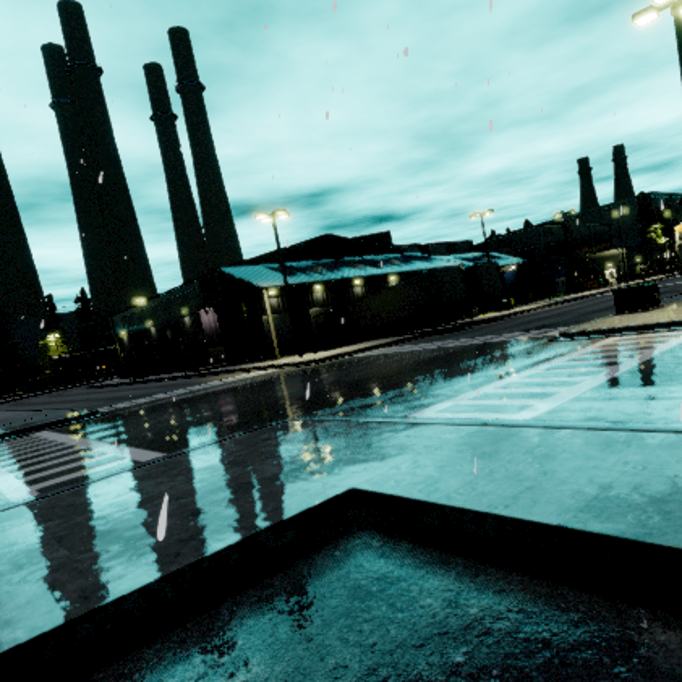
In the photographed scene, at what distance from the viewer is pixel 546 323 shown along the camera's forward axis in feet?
92.8

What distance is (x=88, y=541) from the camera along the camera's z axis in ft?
18.8

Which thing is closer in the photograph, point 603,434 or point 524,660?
point 524,660

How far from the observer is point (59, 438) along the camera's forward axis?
1835 cm

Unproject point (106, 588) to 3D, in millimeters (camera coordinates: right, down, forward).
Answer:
(-1969, 2104, 4385)

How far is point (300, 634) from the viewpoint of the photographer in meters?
3.91

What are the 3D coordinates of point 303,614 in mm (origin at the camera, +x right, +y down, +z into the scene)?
(-301, 2267, 4172)

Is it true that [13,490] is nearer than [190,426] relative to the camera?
Yes

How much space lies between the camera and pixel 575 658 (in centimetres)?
301

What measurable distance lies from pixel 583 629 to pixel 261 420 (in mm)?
10926

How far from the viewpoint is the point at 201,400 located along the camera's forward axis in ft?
71.6

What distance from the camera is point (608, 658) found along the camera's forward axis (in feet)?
9.67

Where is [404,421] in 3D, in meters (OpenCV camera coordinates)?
(1.07, 1.38, 8.53)

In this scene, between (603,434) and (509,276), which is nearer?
(603,434)

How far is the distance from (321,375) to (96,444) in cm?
1024

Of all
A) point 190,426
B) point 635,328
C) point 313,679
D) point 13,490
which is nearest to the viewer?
point 313,679

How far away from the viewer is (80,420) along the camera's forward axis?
2286 cm

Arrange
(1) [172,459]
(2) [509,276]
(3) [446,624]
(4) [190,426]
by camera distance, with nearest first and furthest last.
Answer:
(3) [446,624] → (1) [172,459] → (4) [190,426] → (2) [509,276]

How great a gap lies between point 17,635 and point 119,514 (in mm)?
2691

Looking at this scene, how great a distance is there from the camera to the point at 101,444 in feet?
48.6

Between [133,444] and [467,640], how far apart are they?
39.4 ft

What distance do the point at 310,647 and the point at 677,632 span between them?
2.48 metres

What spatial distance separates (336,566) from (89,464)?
9.14 m
